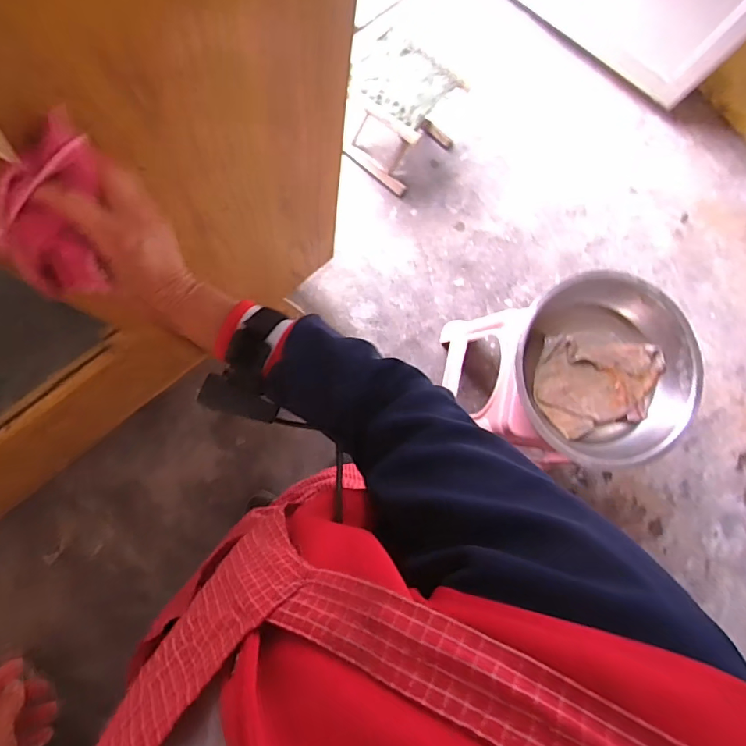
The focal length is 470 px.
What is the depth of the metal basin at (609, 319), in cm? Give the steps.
Opposite edges: (609, 270), (609, 467)
Physical size ≈ 37.0 cm
Apparent size = 467 − 270 = 197 px
Distance = focal length × physical size / apparent size = 470 × 37.0 / 197 = 88.3 cm
